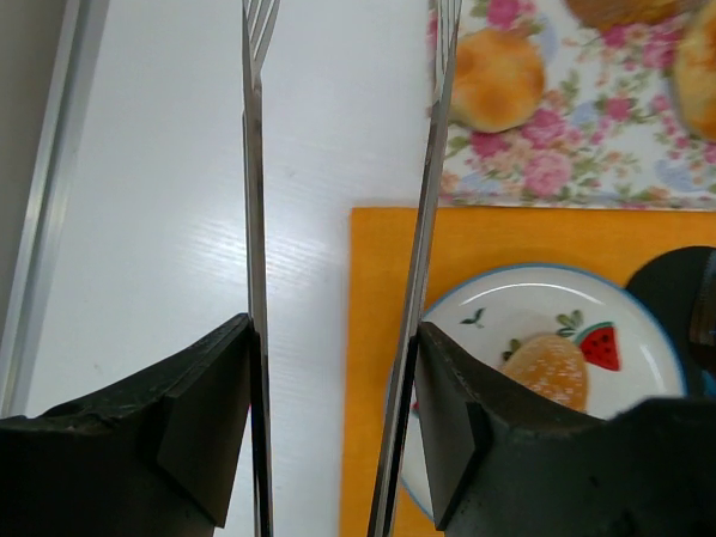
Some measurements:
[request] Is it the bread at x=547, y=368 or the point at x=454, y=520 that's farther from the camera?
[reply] the bread at x=547, y=368
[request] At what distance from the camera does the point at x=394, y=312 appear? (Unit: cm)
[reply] 33.1 centimeters
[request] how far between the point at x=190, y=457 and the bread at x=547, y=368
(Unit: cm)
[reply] 25.0 centimeters
